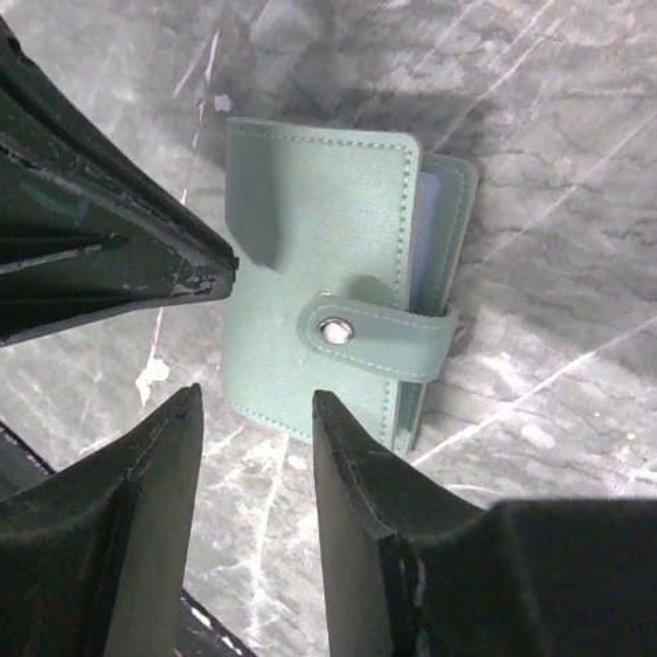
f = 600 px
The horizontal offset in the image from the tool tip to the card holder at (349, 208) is 2.6 cm right.
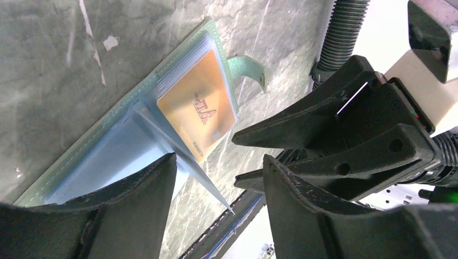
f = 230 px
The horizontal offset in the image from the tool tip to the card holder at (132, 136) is 5.1 cm left.
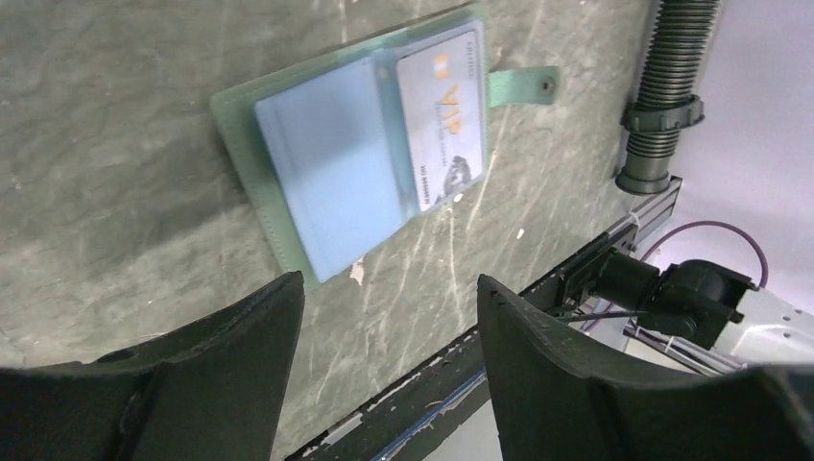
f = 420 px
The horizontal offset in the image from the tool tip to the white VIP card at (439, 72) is 2.2 cm right.
